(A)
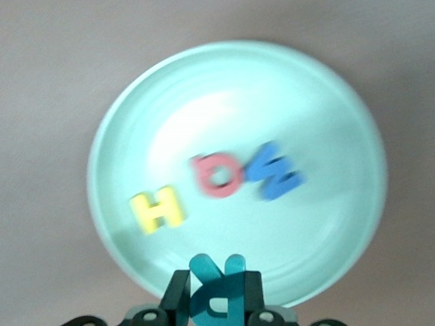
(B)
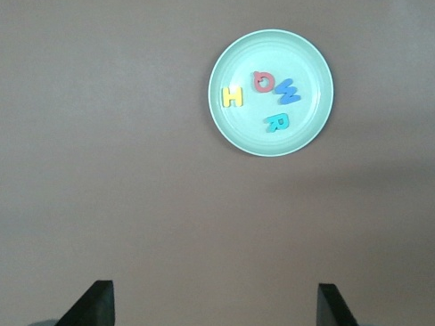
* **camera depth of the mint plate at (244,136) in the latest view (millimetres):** 581
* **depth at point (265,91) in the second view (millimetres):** 567
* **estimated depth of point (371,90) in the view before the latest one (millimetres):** 237
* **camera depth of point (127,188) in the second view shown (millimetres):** 623
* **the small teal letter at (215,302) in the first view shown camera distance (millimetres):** 151
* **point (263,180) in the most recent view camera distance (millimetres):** 600
